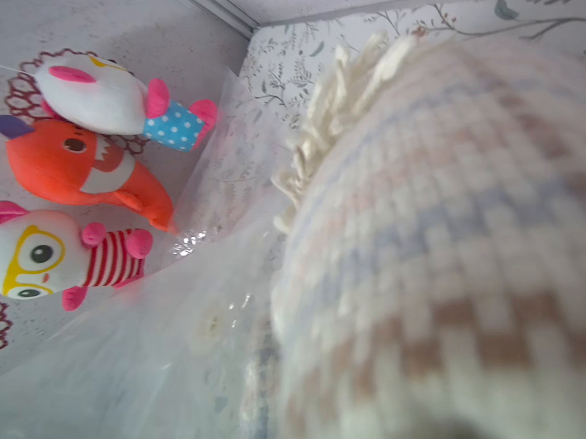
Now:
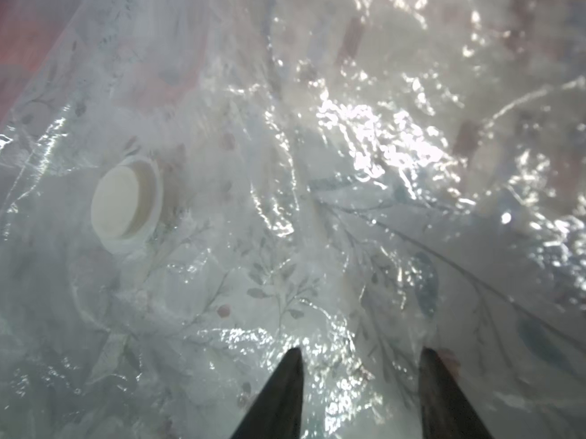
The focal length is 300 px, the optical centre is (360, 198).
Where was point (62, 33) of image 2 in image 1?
[234, 231]
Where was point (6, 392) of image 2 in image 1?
out of view
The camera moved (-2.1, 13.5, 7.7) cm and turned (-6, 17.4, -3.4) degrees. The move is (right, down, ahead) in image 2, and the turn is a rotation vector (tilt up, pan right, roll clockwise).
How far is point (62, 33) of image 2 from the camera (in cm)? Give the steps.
Match in image 1: (234, 231)
Lens distortion: small, but non-square pixels can throw off triangulation
Estimated depth ≈ 28.5 cm
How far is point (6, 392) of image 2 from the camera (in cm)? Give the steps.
Match in image 1: out of view, so can't triangulate
Estimated depth ≈ 20.8 cm
